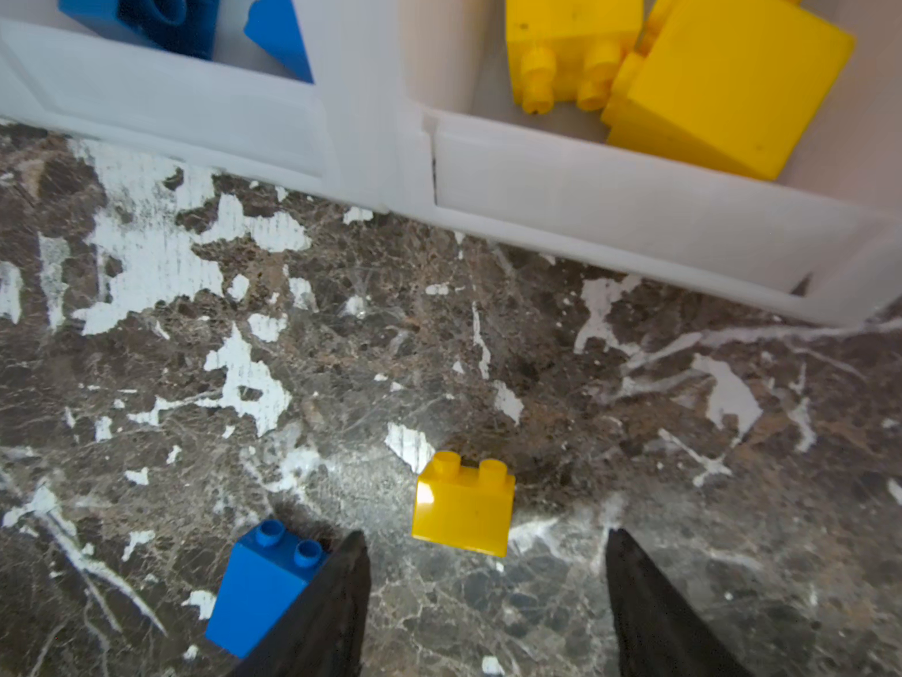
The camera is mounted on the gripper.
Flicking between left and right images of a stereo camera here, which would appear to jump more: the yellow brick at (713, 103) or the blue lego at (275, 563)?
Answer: the yellow brick
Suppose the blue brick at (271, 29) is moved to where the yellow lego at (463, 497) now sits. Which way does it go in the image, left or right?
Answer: right
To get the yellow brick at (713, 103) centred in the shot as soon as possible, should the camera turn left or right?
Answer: right
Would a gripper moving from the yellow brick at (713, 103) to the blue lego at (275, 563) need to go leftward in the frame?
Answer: yes
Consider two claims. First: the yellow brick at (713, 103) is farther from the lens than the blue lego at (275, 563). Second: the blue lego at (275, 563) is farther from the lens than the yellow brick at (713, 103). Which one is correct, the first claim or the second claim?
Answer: the second claim
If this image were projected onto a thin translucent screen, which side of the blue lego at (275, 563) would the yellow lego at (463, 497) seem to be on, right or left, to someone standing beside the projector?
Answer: right
